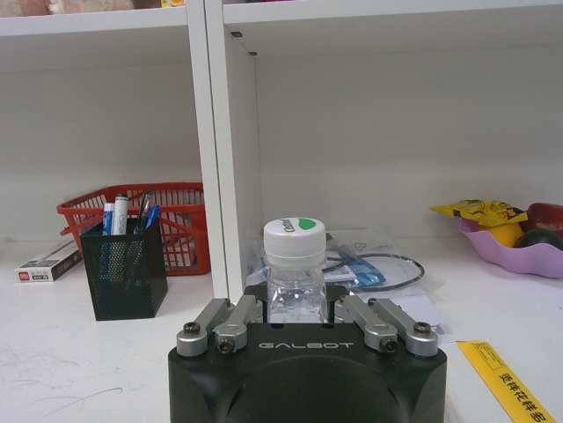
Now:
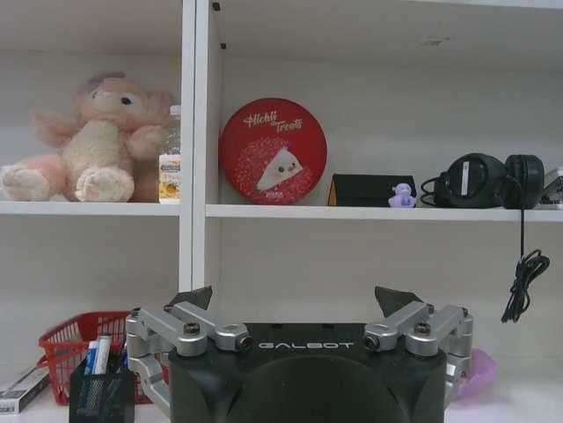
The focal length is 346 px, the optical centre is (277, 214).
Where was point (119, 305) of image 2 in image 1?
[147, 177]
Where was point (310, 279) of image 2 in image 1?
[371, 138]
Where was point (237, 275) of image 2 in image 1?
[279, 136]
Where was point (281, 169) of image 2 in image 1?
out of view
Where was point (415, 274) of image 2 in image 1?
[512, 126]
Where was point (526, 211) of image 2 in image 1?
out of view
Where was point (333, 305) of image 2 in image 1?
[399, 169]
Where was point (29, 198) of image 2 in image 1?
out of view
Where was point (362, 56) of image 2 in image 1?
out of view
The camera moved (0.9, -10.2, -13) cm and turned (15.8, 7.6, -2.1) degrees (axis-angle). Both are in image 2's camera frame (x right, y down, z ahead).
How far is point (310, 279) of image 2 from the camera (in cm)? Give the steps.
In image 1: (371, 138)
Lens distortion: small
Corrected for the turn = (371, 138) rotated by (-15.8, -7.6, 2.1) degrees = (322, 238)
Disparity in y = 238 − 279 = -41 px
Pixels from centre = 238 − 214 = 24 px
Depth = (focal length × move down − pixels from centre × move ahead) / disparity = (346 × (-10.2) − 24 × (-13)) / (-41) = (-3529.2 − (-312)) / (-41) = -3217.2 / (-41) = 78.5 cm
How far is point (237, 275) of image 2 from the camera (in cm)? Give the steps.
In image 1: (279, 136)
Lens distortion: small
Corrected for the turn = (279, 136) rotated by (-15.8, -7.6, 2.1) degrees = (234, 232)
Disparity in y = 232 − 275 = -43 px
Pixels from centre = 232 − 214 = 18 px
Depth = (focal length × move down − pixels from centre × move ahead) / disparity = (346 × (-10.2) − 18 × (-13)) / (-43) = (-3529.2 − (-234)) / (-43) = -3295.2 / (-43) = 76.6 cm
